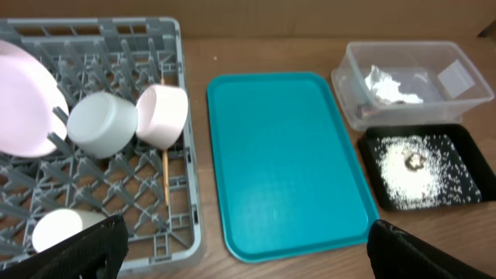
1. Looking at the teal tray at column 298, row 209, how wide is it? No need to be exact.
30 centimetres.
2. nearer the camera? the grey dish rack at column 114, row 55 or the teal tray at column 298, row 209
The teal tray.
